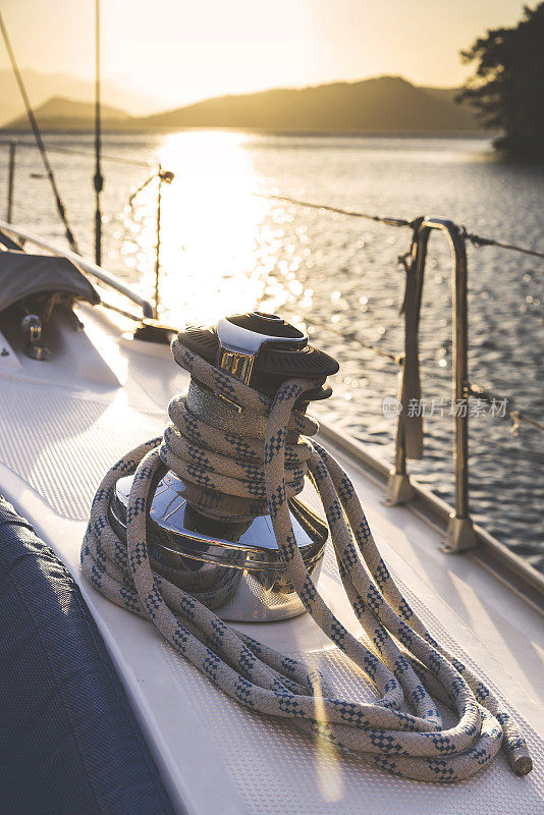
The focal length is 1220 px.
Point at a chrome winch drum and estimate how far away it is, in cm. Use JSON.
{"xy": [234, 541], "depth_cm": 78.5}
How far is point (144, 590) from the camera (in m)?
0.77
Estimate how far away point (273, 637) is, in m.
0.80
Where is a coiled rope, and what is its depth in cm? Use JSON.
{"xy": [360, 573], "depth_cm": 79.4}
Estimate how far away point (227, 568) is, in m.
0.79
